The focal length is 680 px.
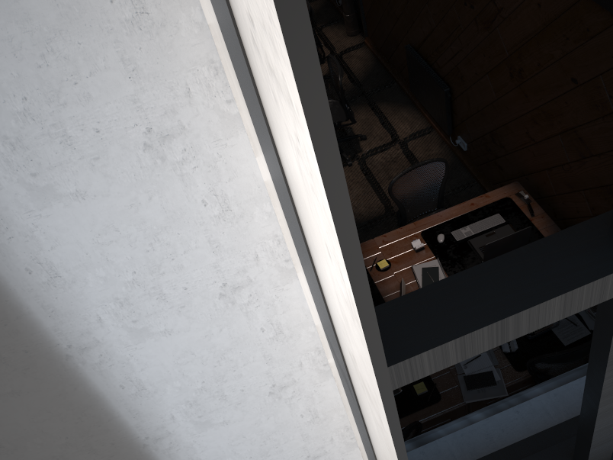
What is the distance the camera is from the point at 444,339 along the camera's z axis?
0.90m

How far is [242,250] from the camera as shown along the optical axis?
46.7 inches

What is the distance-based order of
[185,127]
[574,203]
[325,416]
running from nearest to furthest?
[185,127] < [325,416] < [574,203]

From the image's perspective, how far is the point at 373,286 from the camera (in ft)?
17.8

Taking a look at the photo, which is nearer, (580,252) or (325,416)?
(580,252)

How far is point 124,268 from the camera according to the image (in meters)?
1.13

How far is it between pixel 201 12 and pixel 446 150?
6.81 m

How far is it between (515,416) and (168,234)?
1242mm

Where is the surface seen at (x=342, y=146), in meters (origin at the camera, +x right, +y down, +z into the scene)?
(0.42, -0.98, 7.90)

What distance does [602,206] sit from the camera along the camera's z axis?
4.85 meters

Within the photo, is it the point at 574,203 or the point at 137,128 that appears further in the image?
the point at 574,203

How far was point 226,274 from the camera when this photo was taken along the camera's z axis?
1212mm

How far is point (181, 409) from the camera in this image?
4.69 ft

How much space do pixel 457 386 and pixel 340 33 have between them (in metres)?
6.33

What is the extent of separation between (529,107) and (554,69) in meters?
0.61

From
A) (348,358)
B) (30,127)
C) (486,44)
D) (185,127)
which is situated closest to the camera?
(348,358)

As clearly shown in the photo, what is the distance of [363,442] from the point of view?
1226 mm

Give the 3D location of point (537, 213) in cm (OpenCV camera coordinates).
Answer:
(191, -13, 557)

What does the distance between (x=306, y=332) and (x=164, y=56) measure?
2.23ft

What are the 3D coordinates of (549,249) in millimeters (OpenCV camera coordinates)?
(351, 28, 968)

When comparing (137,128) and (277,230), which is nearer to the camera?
(137,128)

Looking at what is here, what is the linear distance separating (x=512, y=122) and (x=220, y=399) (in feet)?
16.2

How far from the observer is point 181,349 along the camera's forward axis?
1.31 meters
